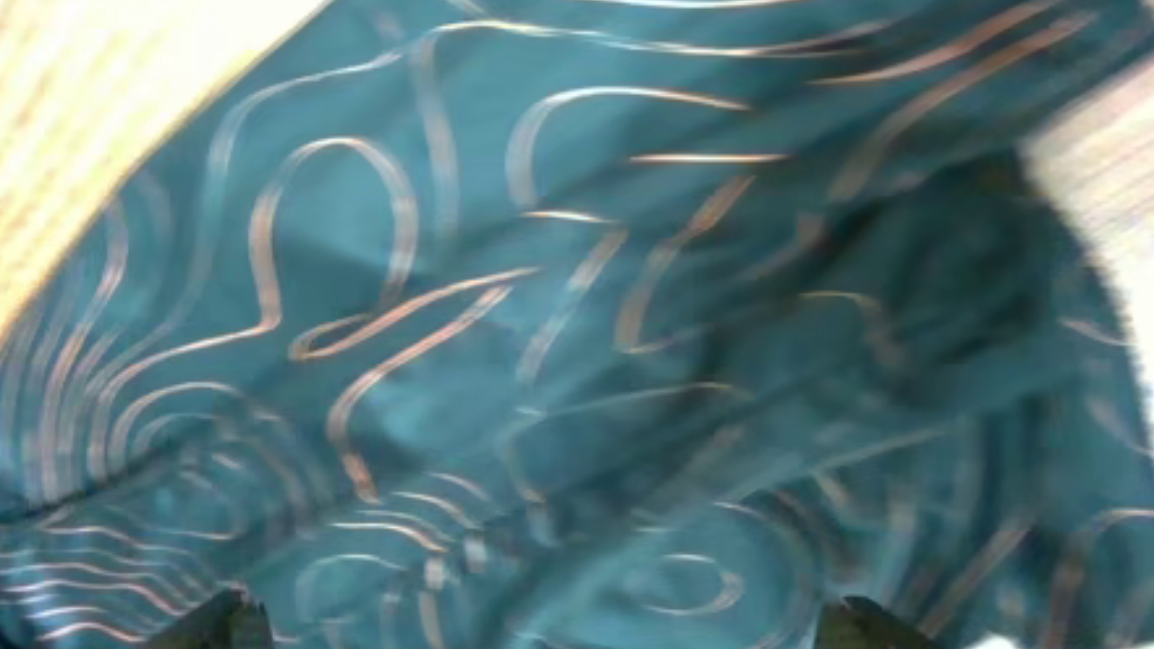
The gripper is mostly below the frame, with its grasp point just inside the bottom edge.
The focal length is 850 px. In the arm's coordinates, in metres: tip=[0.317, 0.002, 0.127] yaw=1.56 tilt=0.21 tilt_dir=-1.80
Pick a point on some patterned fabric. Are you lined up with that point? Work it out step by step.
Patterned fabric: at (566, 346)
Where the gripper would land: (645, 288)
Error right in the picture ~ -0.020 m
Error up in the picture ~ -0.018 m
Picture right, in the arm's axes = (cos(yaw), sin(yaw)) = (cos(1.56), sin(1.56)) = (0.011, 1.000)
Picture up, in the arm's axes = (-sin(yaw), cos(yaw)) = (-1.000, 0.011)
Move = error right * picture right + error up * picture up = -0.020 * (0.011, 1.000) + (-0.018) * (-1.000, 0.011) = (0.018, -0.020) m
Target = tip + move = (0.317, 0.002) + (0.018, -0.020) = (0.335, -0.018) m
Length of the move = sqrt(0.018**2 + (-0.020)**2) = 0.027 m
Lined up (within 0.02 m)? 0.027 >= 0.02, so no
